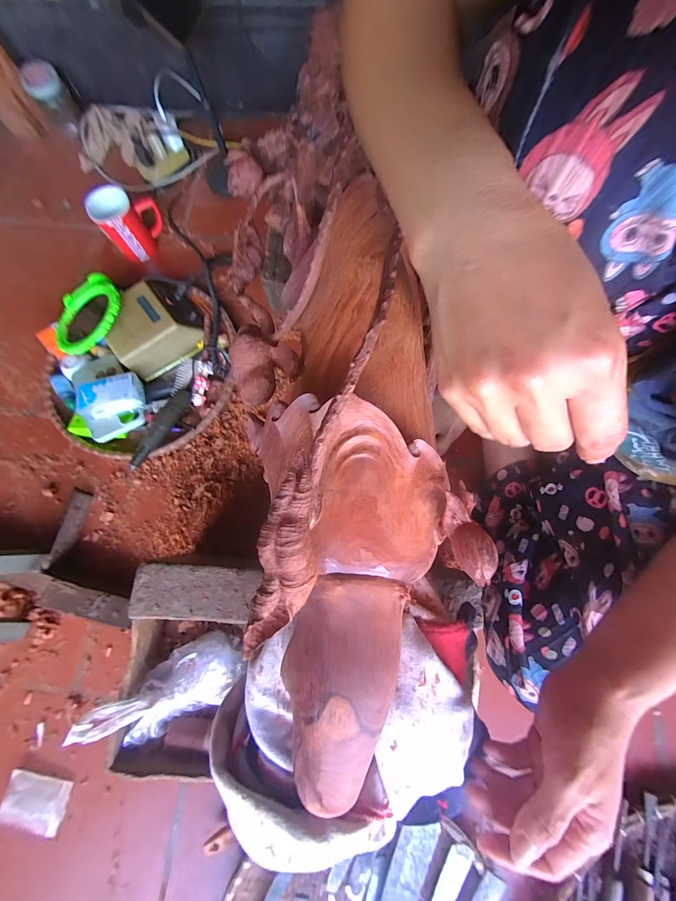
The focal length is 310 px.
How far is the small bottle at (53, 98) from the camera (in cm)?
63.4
